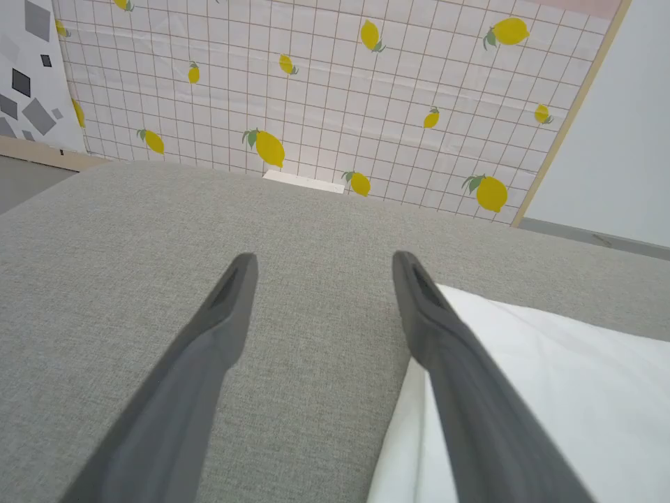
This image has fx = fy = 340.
Query: If I'm looking through this camera, how far away is the spot at [628, 438], in metres?
Result: Its depth is about 0.205 m.
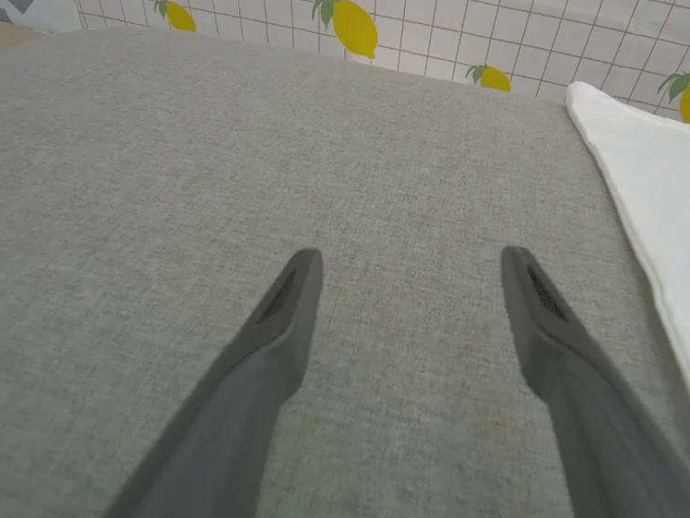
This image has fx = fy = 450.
Query: If I'm looking through this camera, how far away is the spot at [488, 249], in metres?
Result: Its depth is about 0.161 m.
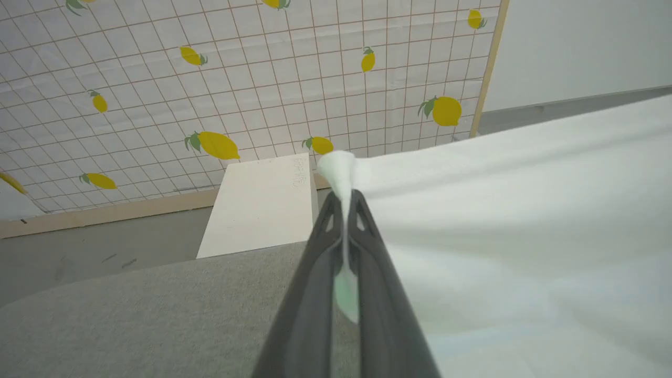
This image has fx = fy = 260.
Query: If I'm looking through this camera, how far away is the spot at [321, 69], in metres?
Result: Its depth is about 0.556 m.
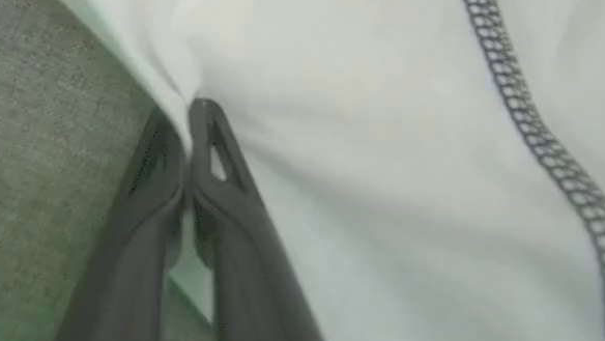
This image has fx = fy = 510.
Query: If I'm looking through this camera, how far away is the spot at [386, 36], in metres?
Result: Its depth is about 0.117 m.
